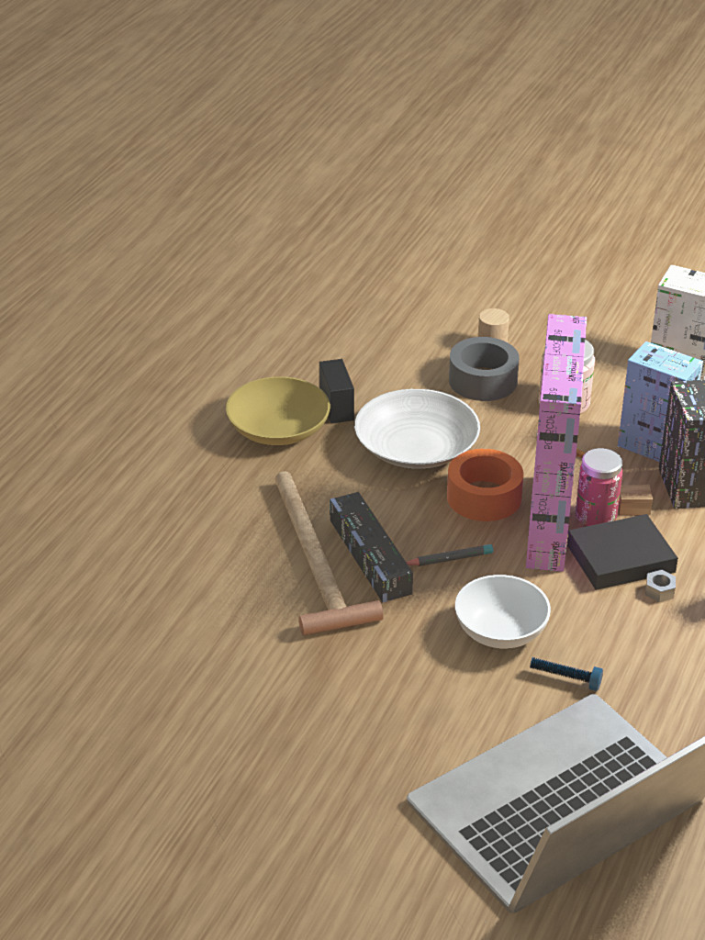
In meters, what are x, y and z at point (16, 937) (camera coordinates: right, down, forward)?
(-0.373, 0.520, 1.920)

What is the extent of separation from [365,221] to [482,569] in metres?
0.968

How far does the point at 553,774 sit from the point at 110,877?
0.541m

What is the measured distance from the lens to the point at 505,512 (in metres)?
2.487

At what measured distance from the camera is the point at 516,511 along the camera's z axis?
250.5cm

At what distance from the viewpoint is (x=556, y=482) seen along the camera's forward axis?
2.307m

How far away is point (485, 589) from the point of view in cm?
233.5

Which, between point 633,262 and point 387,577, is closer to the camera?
point 387,577

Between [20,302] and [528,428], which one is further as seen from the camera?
[20,302]

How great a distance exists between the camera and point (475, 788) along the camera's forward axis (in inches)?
81.76

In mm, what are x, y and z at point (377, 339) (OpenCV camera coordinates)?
(42, -216, 2855)

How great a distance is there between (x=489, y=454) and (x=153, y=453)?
507 millimetres

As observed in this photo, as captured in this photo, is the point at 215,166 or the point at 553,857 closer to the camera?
the point at 553,857

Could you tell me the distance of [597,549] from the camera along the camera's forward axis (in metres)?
2.396

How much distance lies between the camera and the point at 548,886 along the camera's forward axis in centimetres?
194.7

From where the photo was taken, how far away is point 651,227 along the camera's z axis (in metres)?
3.143

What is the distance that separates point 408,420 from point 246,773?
743 mm
